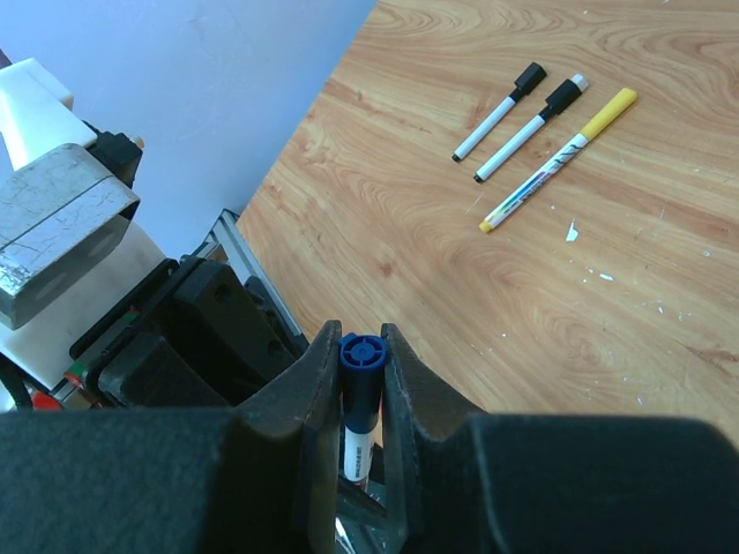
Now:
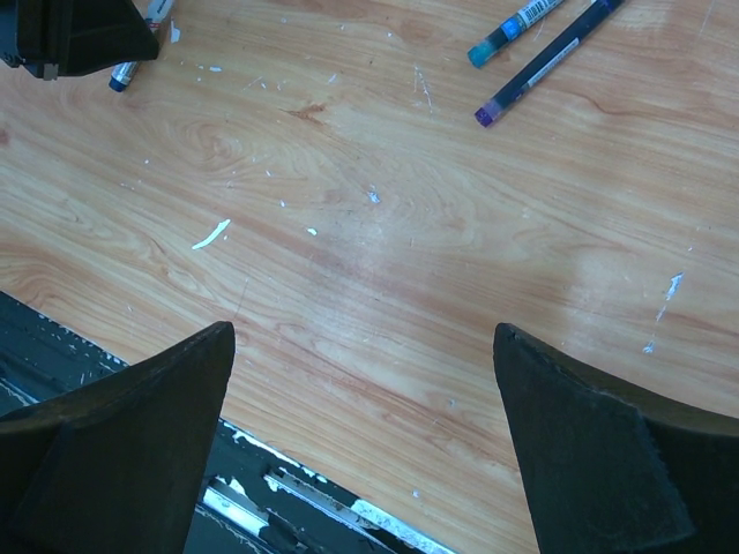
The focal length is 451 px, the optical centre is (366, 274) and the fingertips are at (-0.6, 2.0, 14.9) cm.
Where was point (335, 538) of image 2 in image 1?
out of view
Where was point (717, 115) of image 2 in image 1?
out of view
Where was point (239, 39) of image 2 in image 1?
[643, 258]
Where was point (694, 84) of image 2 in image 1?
out of view
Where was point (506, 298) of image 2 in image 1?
out of view
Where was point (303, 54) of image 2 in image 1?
[723, 294]
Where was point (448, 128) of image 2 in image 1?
out of view
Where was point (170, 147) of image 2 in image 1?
[532, 331]
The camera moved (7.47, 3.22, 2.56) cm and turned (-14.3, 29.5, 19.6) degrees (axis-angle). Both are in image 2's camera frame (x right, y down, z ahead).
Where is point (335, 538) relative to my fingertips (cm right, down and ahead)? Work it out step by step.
In image 1: out of view, so can't triangulate
Depth ≈ 27.3 cm
Right of the camera ≈ -1.9 cm
Down from the camera ≈ 16.2 cm
Offset = (right, down, depth) - fingertips = (-1.9, 16.2, 27.3) - (-0.6, 2.0, 14.9) = (-1.3, 14.2, 12.4) cm
Between the fingers? no
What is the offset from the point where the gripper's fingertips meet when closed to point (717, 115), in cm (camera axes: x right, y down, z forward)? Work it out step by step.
In image 1: out of view, so can't triangulate
Depth ≈ 20.6 cm
Right of the camera ≈ 16.3 cm
Down from the camera ≈ -7.3 cm
Offset = (right, down, depth) - fingertips = (16.3, -7.3, 20.6) - (-0.6, 2.0, 14.9) = (16.9, -9.3, 5.7) cm
Between the fingers? no
